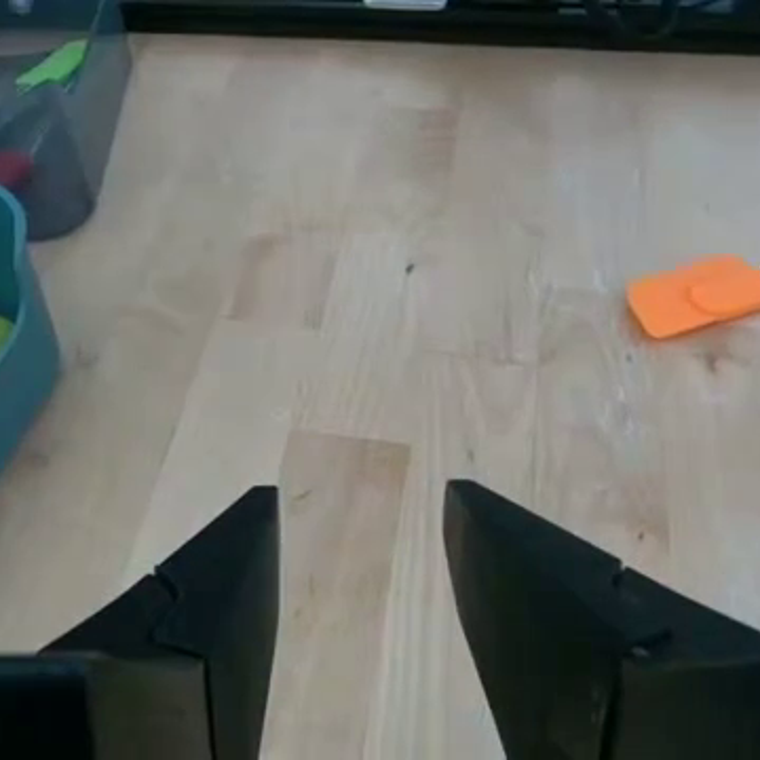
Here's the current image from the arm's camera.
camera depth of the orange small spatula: 28.7 cm
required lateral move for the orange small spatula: right
